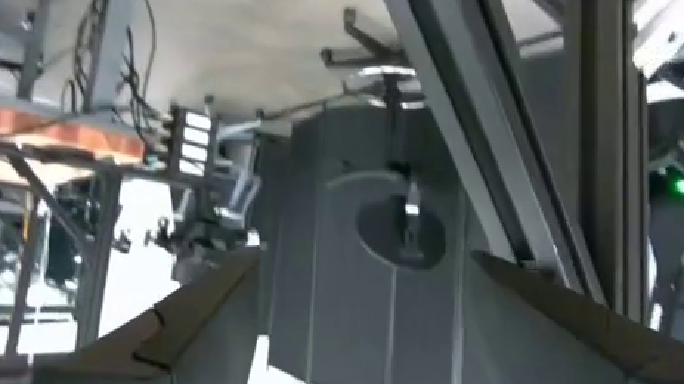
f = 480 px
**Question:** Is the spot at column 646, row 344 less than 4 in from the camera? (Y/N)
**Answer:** Y.

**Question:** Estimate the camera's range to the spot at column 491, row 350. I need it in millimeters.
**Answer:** 94 mm.

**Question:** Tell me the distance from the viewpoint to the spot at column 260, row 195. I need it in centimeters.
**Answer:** 336.1 cm.

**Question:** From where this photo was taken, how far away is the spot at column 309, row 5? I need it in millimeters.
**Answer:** 1831 mm.

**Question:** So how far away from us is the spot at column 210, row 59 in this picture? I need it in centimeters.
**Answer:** 238.7 cm.

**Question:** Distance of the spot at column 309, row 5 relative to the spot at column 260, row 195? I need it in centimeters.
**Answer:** 176.1 cm.

